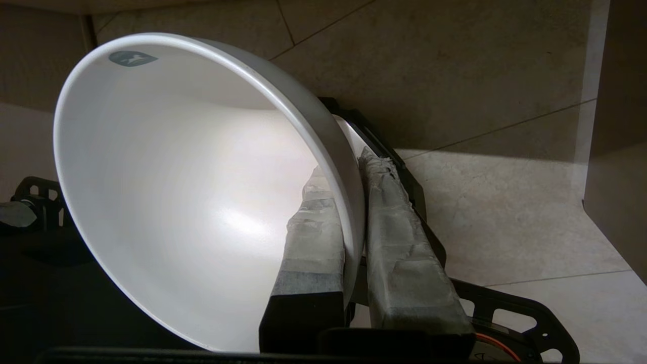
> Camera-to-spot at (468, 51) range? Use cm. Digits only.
62.8
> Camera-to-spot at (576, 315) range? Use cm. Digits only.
68.6
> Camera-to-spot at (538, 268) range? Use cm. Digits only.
69.0
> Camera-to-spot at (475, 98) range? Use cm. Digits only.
64.6
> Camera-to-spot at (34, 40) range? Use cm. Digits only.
88.3
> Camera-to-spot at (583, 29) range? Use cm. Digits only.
54.8
